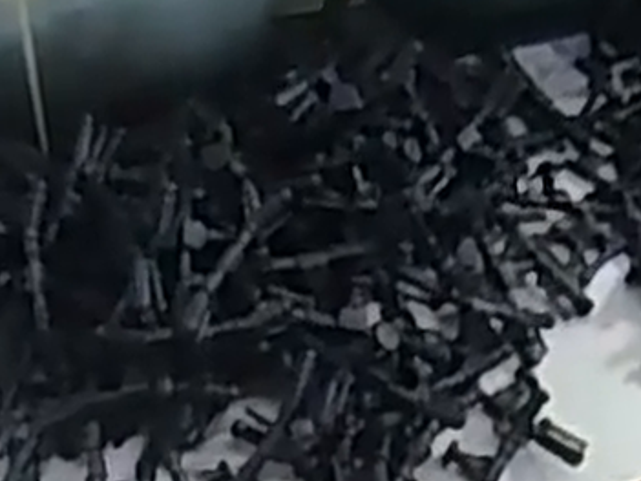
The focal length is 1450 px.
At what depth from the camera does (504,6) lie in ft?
1.521

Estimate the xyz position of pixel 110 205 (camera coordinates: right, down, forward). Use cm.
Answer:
(-5.5, -0.9, 37.6)

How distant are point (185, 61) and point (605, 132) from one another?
12.7 cm

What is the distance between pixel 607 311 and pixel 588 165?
0.157 ft

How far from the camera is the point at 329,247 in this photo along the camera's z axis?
372 millimetres

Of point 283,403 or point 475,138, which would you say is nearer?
point 283,403

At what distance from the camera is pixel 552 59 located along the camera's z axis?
45.3 centimetres

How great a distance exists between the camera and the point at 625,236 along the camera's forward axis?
414 mm

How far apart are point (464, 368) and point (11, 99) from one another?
140mm

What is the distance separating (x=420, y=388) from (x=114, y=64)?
120 mm

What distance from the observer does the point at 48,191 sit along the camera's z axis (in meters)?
0.373

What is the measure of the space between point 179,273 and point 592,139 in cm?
13.9

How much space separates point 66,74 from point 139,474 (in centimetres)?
11.1

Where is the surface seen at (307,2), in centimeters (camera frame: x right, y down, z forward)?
(-0.4, -7.2, 44.2)

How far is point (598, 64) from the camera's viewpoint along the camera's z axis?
17.69 inches

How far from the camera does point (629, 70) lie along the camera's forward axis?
0.446 metres

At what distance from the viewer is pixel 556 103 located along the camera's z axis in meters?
0.436

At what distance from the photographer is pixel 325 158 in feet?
1.230

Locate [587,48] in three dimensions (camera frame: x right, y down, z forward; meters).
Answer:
(0.081, -0.058, 0.454)
